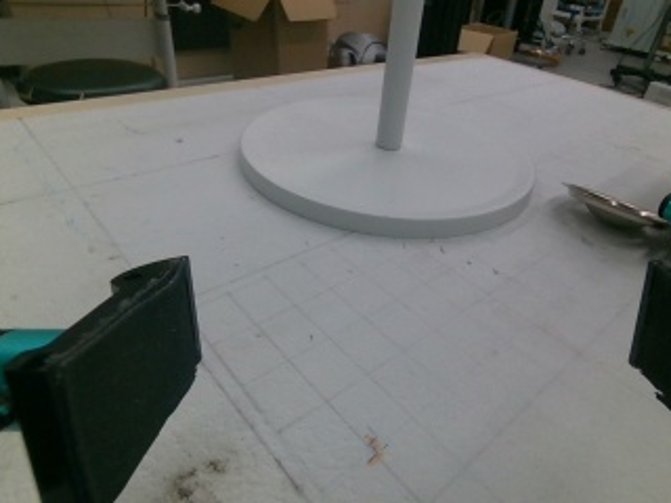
Along the optical axis, what's the offset from the spot at x=246, y=325 to the spot at x=472, y=114? 0.254 metres
Check the photo: how much farther is the spot at x=105, y=84 than the spot at x=128, y=206? 0.784 metres
How far apart are the spot at x=246, y=325 and the spot at x=477, y=325 in real space, point to point? 0.099 metres
Depth reading at the spot at x=477, y=325? 0.197 metres
Guess how far the spot at x=516, y=290 is from the lens. 0.219 metres
i need the depth for the spot at x=667, y=223 0.247 metres
How far off is the spot at x=128, y=206 from the spot at x=516, y=290? 0.213 metres
